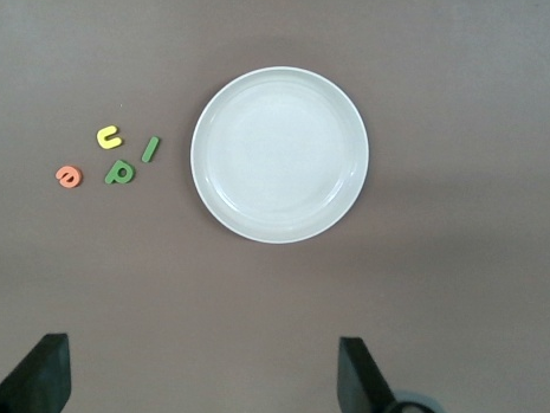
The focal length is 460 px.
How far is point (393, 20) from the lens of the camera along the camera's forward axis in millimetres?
507

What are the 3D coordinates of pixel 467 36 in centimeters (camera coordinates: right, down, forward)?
(21.5, -19.1, 51.8)

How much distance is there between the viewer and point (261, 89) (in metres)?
0.505

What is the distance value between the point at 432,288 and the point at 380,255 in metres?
0.081

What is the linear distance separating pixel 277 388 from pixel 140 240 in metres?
0.263

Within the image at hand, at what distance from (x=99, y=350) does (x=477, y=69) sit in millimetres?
568

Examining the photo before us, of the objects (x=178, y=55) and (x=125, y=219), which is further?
(x=125, y=219)

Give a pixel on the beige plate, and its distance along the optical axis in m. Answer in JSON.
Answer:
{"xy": [279, 155], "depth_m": 0.530}

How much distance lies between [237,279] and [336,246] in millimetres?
128

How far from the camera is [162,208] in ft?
1.763

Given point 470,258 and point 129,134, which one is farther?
point 470,258

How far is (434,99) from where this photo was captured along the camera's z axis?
533 millimetres

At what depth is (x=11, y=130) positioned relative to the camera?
0.499 meters

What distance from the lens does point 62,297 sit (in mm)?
555

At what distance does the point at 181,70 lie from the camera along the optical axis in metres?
0.499

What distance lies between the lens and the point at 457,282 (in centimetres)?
59.2

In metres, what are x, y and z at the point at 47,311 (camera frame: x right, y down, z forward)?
(-0.285, 0.132, 0.558)

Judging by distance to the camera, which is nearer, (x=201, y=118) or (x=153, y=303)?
(x=201, y=118)
